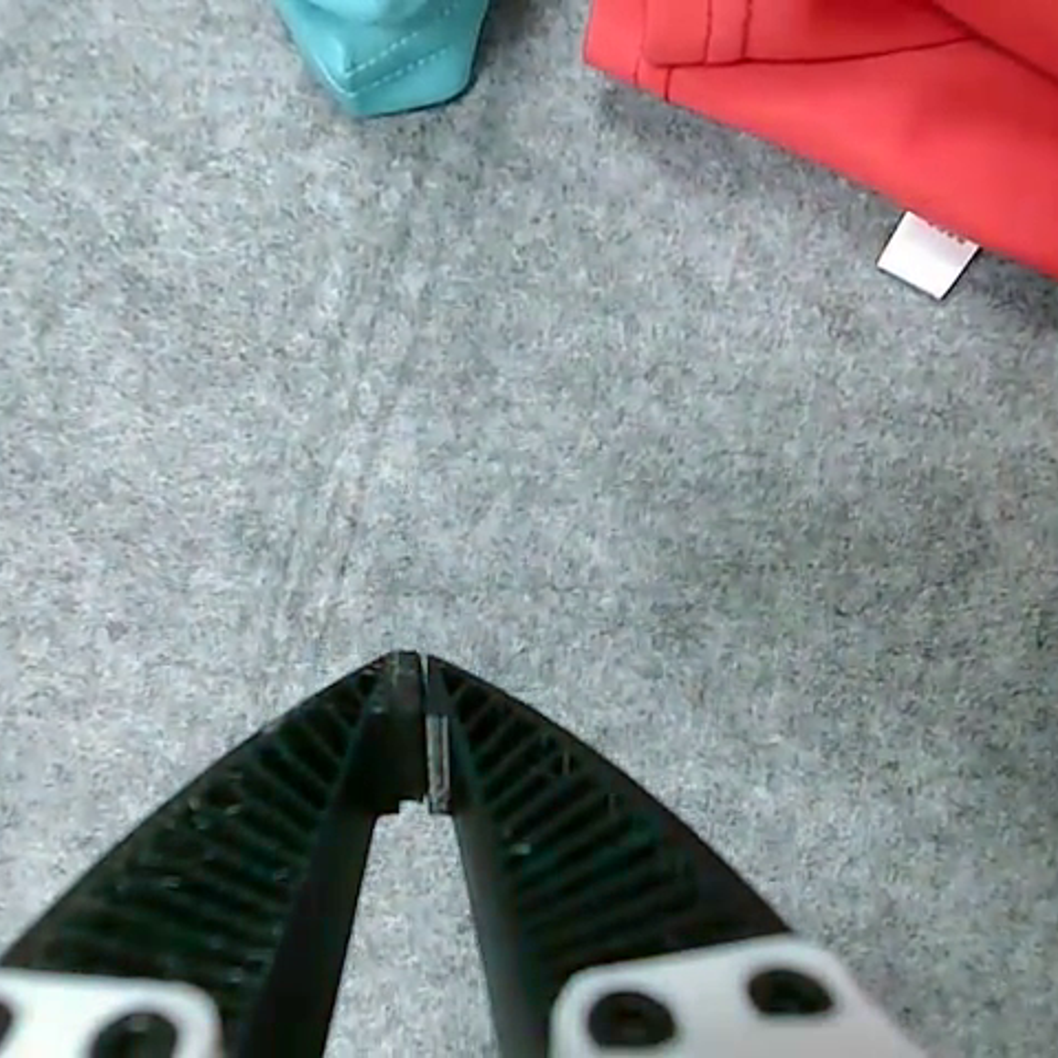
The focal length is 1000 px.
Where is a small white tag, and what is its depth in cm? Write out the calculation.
Pixel: (924, 254)
Opposite edges: (891, 238), (961, 274)
Size in the image = √((961 - 891)² + (274 - 238)²) = 79 px
True size ≈ 1.5 cm
Distance from the camera = focal length × true size / size in the image = 1000 × 1.5 / 79 = 19.0 cm
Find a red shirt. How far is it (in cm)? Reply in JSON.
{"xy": [929, 111], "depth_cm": 17.8}
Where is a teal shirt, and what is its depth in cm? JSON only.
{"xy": [384, 42], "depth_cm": 18.2}
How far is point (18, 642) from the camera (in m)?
0.213
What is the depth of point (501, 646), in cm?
20.4
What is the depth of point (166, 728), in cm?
21.1
